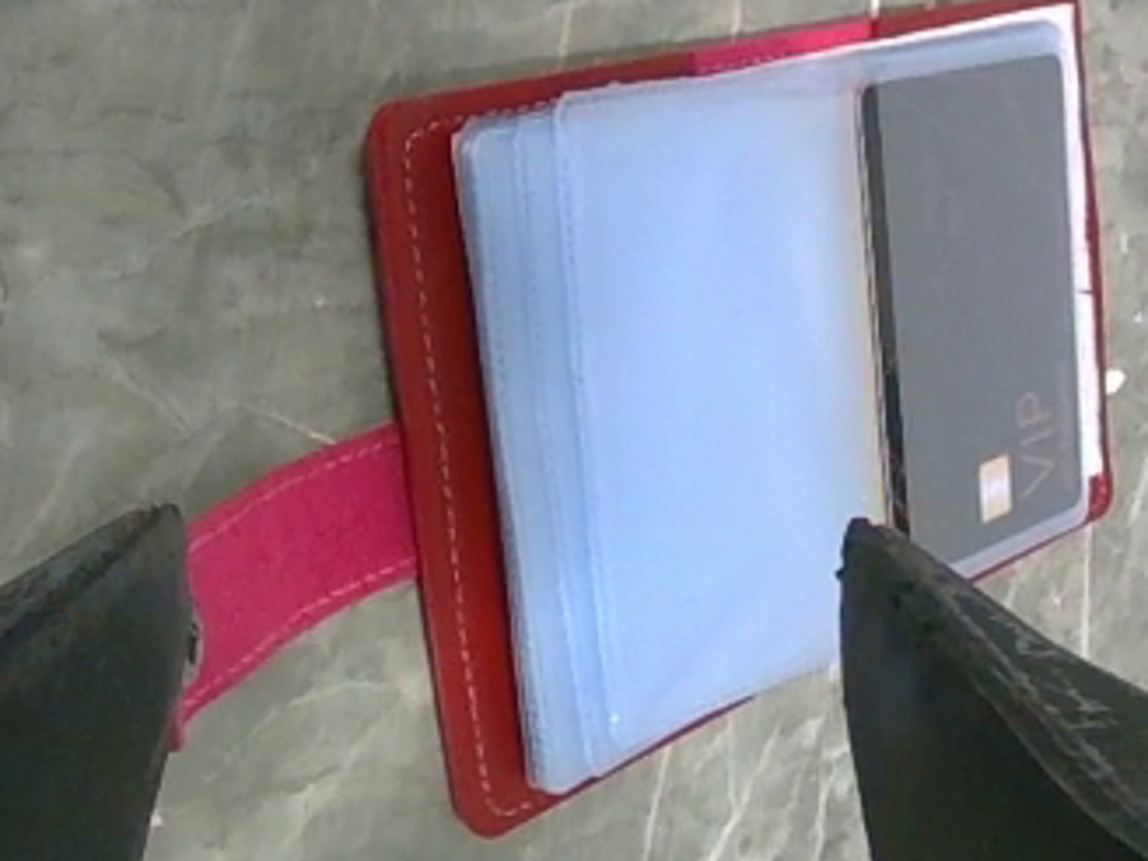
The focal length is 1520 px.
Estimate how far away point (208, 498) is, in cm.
18.7
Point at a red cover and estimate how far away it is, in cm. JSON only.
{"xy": [418, 222], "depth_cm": 19.3}
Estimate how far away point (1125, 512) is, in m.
0.322
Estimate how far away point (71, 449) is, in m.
0.175
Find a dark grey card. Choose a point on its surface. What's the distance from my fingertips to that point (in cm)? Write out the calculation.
Where the fingertips would meet: pixel (511, 548), depth ≈ 14.9 cm
Dark grey card: pixel (964, 131), depth ≈ 25.8 cm
Forward = object depth - fingertip depth = 25.8 - 14.9 = 10.9 cm
Right of the fingertips ≈ 7.3 cm
Down from the fingertips ≈ -5.8 cm
Total distance = √(forward² + right² + down²) = √(10.9² + 7.3² + (-5.8)²) = 14.3 cm
